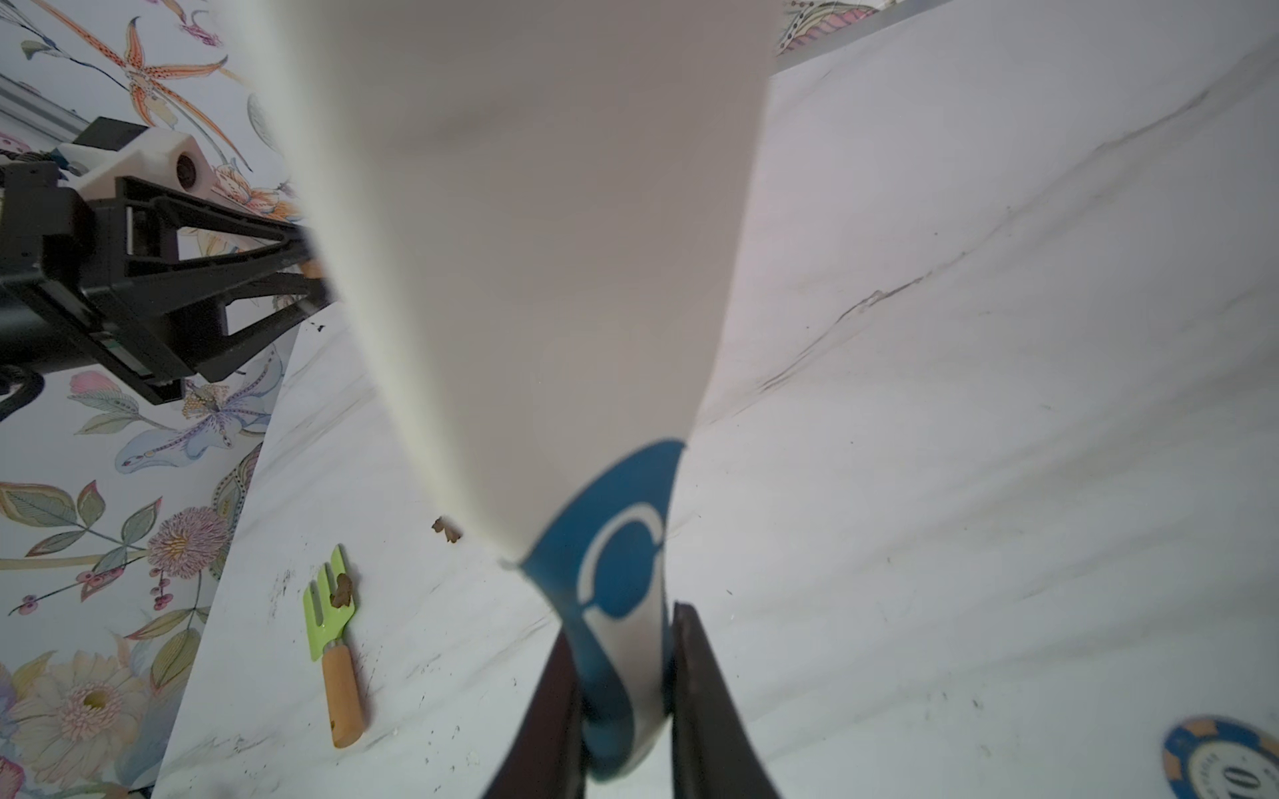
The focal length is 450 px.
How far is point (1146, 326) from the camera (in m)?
0.22
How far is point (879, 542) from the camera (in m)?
0.25
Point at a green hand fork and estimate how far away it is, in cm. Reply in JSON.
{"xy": [330, 603], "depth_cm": 46.9}
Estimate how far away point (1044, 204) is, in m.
0.26
